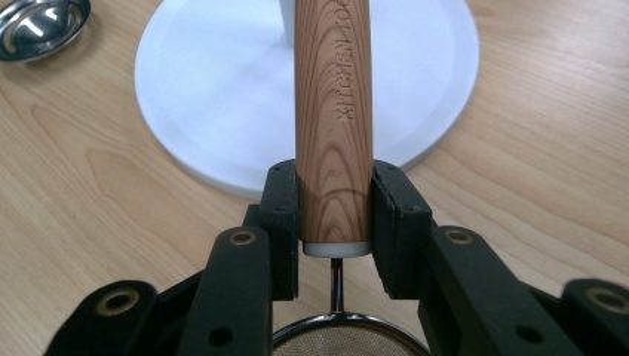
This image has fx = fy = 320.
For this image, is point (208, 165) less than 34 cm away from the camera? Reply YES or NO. YES
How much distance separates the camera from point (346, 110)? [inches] about 3.6 in
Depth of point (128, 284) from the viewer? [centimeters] about 6.1 cm
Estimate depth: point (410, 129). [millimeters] about 167 mm
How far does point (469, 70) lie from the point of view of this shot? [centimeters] about 17.9 cm
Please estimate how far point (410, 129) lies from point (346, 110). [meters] about 0.086 m
